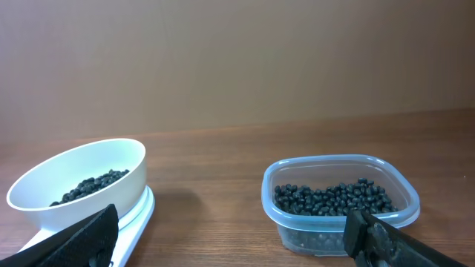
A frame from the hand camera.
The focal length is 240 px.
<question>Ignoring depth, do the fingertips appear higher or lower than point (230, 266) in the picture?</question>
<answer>higher</answer>
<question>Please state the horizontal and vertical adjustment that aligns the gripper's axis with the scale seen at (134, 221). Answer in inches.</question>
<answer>left: 5.5in, down: 7.1in</answer>
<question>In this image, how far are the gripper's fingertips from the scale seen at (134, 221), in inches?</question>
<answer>11.4in</answer>
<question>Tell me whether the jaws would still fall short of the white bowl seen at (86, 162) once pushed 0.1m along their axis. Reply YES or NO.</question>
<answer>YES</answer>
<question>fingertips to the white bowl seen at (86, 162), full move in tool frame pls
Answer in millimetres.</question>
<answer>left: 248mm, down: 137mm, forward: 266mm</answer>
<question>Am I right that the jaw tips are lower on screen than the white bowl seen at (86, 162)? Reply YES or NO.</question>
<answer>YES</answer>
